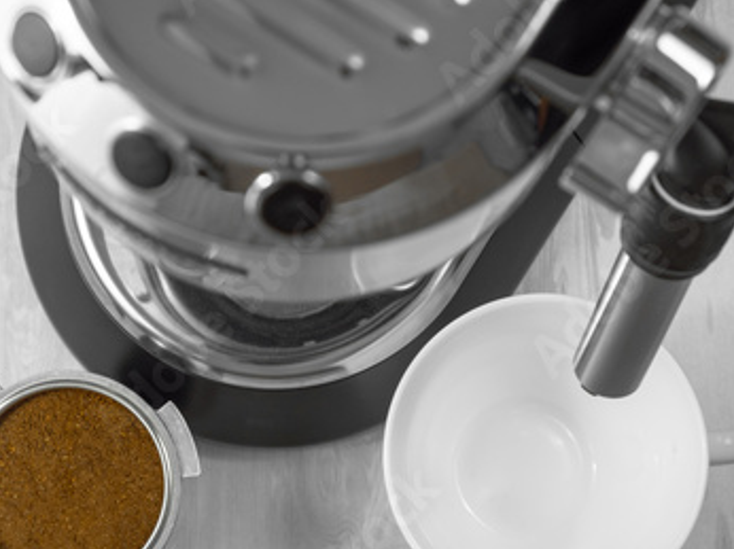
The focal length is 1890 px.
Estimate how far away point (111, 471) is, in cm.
50.1
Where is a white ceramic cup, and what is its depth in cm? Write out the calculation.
Position in the image: (546, 465)
Edge pixels: (393, 405), (694, 520)
Size in pixels = sqrt((694 - 393)^2 + (520 - 405)^2) = 322 px
True size ≈ 8.9 cm
Depth = focal length * true size / size in pixels = 1890 * 8.9 / 322 = 52.2 cm
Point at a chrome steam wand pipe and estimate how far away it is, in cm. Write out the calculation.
Position in the image: (626, 329)
Edge pixels: (595, 393), (652, 274)
Size in pixels = sqrt((652 - 595)^2 + (393 - 274)^2) = 132 px
True size ≈ 3.0 cm
Depth = focal length * true size / size in pixels = 1890 * 3.0 / 132 = 43.0 cm
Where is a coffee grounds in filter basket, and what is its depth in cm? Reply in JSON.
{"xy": [66, 486], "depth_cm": 49.9}
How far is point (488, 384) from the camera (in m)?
0.529
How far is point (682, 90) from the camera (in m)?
0.371
